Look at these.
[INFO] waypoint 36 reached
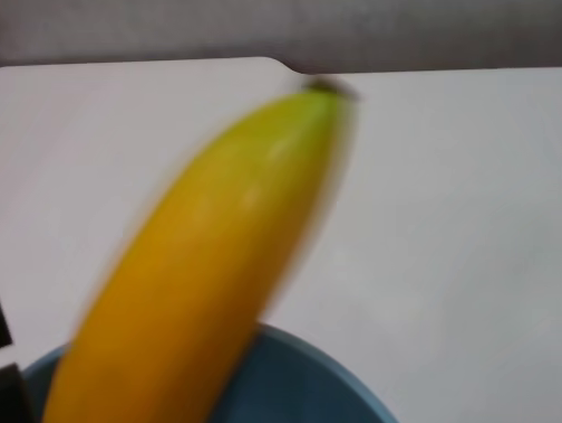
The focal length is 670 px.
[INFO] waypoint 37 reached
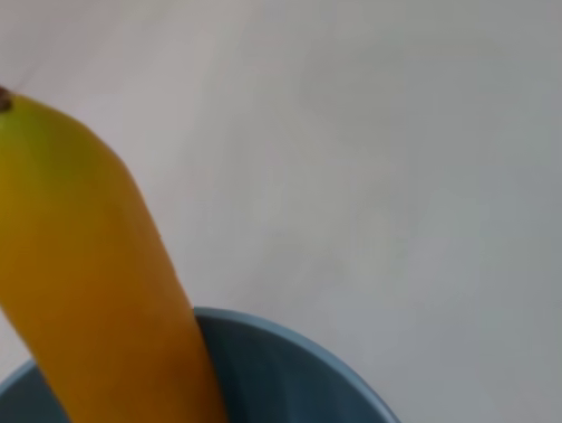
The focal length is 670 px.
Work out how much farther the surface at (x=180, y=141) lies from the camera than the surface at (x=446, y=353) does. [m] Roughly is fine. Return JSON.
{"answer_m": 0.10}
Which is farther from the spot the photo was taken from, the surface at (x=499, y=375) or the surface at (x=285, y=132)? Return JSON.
{"answer": "surface at (x=285, y=132)"}
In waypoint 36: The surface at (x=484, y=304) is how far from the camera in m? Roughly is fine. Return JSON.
{"answer_m": 0.34}
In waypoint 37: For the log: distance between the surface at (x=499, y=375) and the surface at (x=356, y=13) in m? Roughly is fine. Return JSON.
{"answer_m": 0.21}
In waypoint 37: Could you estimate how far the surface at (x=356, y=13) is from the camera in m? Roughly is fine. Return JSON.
{"answer_m": 0.37}
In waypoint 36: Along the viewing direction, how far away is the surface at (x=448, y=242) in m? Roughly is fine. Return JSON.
{"answer_m": 0.37}
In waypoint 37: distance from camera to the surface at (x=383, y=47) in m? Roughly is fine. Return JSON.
{"answer_m": 0.35}
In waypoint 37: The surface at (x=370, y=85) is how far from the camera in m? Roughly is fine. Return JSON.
{"answer_m": 0.34}
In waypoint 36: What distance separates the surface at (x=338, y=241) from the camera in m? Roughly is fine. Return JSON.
{"answer_m": 0.40}
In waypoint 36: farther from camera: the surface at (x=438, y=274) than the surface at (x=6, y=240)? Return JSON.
{"answer": false}
